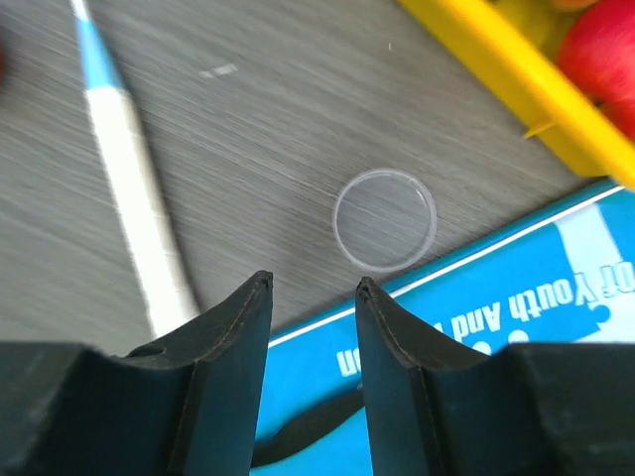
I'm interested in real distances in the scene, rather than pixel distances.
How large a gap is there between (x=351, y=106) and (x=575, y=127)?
0.416ft

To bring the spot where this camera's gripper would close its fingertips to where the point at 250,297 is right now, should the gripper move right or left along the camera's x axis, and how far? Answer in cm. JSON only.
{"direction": "left", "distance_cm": 1.8}

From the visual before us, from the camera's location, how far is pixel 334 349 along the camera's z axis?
0.786 feet

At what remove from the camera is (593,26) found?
0.650ft

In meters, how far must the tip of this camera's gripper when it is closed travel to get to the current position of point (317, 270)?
0.106

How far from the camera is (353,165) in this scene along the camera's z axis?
0.832 feet

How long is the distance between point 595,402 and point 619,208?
26.4 centimetres

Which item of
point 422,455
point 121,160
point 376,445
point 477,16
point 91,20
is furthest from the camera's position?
point 91,20

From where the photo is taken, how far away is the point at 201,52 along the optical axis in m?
0.253

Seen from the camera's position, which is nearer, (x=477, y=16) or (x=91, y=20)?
(x=477, y=16)

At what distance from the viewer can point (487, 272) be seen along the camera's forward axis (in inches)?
9.39

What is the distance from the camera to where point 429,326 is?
0.316 feet

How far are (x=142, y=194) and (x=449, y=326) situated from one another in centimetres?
20.4

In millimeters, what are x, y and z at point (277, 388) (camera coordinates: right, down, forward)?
(-26, 93, 240)

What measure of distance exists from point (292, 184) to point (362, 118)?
0.063 metres

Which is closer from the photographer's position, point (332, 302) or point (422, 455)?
point (422, 455)

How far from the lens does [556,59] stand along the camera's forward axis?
216mm

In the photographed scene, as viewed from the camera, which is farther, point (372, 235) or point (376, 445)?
point (372, 235)

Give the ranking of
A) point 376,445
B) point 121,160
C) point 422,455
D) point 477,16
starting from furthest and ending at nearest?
point 121,160, point 477,16, point 376,445, point 422,455

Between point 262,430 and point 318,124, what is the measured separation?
0.197 meters

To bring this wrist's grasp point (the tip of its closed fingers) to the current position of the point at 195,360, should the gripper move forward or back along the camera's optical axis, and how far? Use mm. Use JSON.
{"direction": "back", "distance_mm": 82}

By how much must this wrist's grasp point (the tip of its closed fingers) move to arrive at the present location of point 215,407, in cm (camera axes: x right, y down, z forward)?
(-1.6, 1.3, -7.9)

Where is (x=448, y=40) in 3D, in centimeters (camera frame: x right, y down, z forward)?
(8.0, -12.1, 23.6)

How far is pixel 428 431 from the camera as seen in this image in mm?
60

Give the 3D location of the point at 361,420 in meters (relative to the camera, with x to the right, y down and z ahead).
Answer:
(0.027, 0.114, 0.241)

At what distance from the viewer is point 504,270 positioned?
23.9 cm

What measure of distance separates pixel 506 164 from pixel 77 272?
29.2 cm
